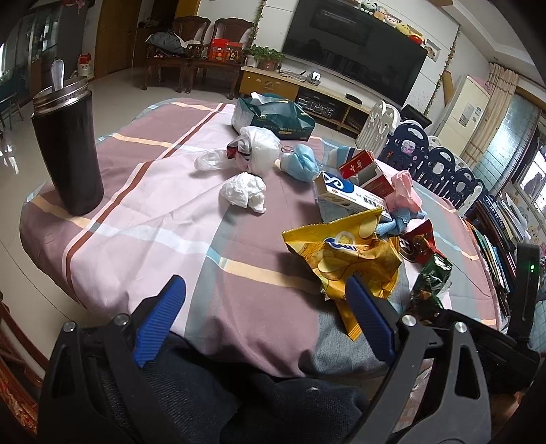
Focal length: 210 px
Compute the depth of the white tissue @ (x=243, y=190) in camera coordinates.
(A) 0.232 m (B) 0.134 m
A
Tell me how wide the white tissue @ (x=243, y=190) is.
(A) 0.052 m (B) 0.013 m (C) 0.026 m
A
